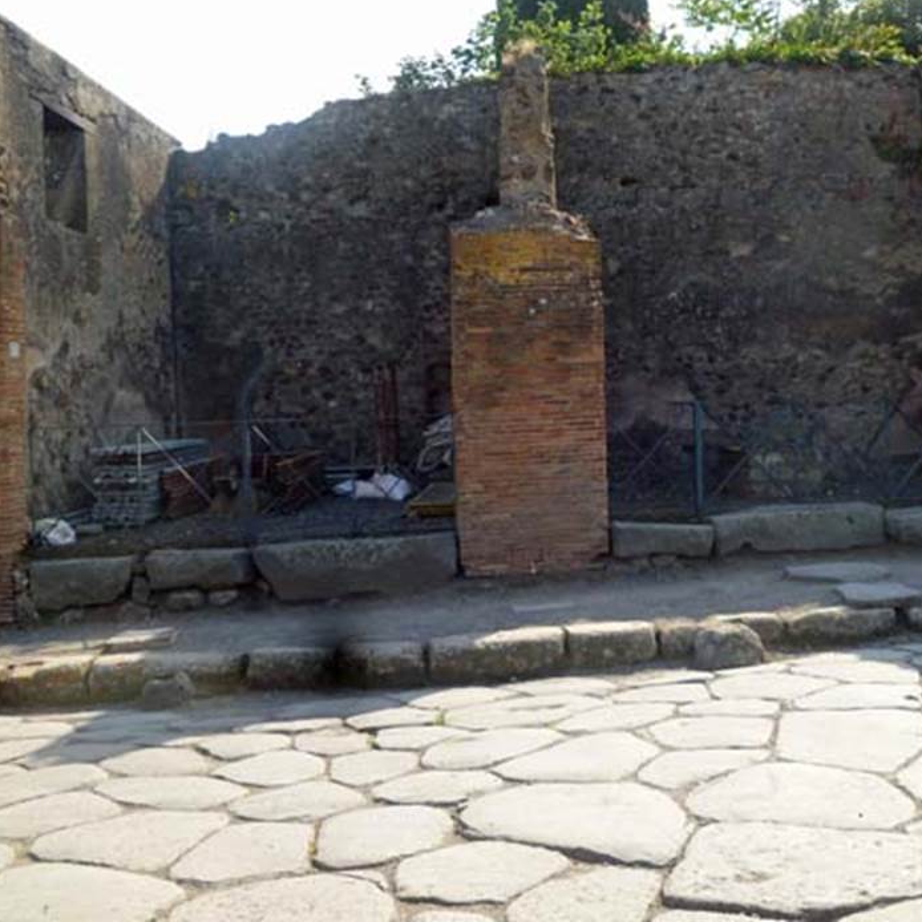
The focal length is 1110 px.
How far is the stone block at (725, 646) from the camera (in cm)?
537.1
